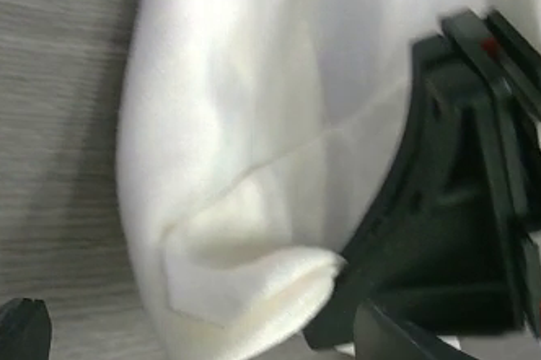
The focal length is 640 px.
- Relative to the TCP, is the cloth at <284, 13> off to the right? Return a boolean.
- true
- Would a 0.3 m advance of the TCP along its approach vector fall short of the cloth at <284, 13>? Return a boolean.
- false
